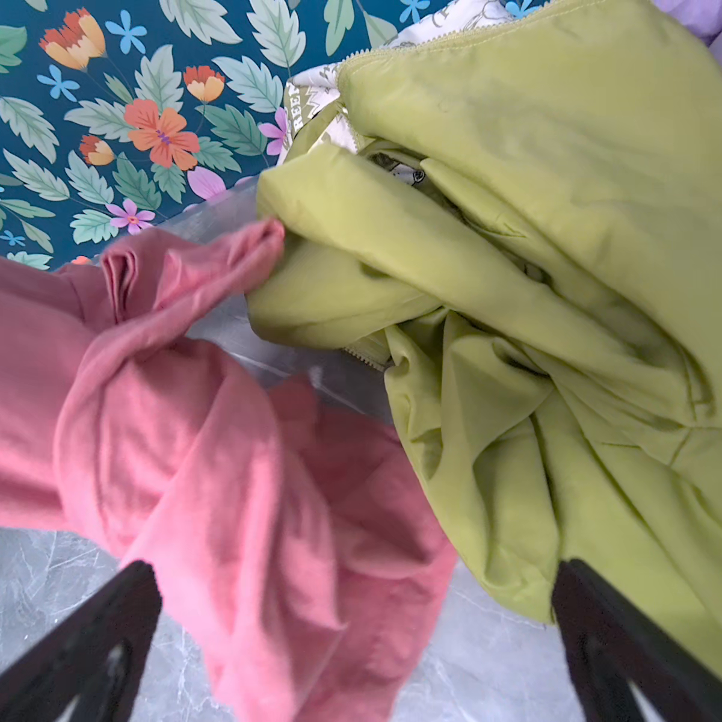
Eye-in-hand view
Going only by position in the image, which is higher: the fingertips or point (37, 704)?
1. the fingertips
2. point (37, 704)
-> 1.
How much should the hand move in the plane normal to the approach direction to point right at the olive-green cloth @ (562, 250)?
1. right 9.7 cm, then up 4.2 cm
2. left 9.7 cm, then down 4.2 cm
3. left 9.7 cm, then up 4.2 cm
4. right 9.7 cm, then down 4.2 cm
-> 1.
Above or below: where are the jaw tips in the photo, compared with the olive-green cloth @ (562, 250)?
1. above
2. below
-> 2.
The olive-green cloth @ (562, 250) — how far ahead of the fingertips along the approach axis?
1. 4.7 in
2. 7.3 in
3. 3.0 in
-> 1.
